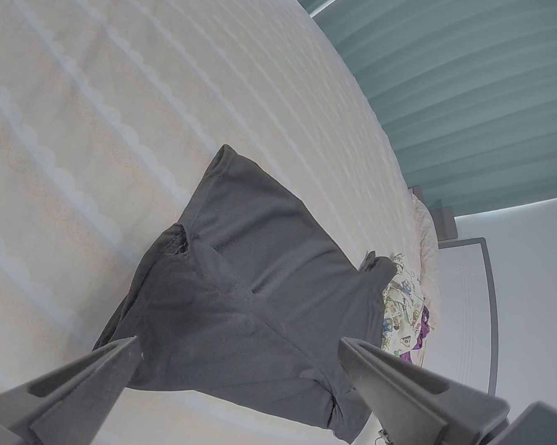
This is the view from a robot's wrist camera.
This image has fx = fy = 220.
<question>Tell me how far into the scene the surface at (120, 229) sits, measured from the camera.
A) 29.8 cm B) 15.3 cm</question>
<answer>B</answer>
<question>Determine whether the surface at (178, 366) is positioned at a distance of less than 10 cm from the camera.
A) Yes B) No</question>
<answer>B</answer>
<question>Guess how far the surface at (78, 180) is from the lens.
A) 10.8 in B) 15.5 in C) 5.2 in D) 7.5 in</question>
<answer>C</answer>
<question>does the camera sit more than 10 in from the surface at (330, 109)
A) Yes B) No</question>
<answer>A</answer>
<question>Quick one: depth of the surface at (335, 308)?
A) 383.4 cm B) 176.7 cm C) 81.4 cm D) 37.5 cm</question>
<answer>D</answer>
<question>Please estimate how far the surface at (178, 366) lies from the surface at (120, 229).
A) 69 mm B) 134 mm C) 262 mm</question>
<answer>B</answer>
